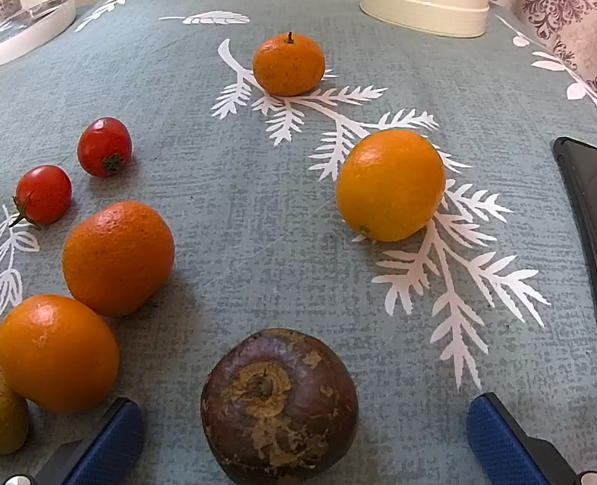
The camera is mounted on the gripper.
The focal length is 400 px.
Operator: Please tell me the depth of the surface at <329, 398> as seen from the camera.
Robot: 8.6 cm from the camera.
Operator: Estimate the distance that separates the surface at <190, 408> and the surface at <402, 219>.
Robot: I'd say 9.0 cm.
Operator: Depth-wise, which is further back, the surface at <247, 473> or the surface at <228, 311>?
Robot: The surface at <228, 311> is more distant.
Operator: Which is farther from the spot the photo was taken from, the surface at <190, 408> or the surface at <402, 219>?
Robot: The surface at <402, 219> is farther.
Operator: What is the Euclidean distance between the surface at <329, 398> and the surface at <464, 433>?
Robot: I get 4.6 cm.
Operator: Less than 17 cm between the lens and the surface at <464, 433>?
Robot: yes
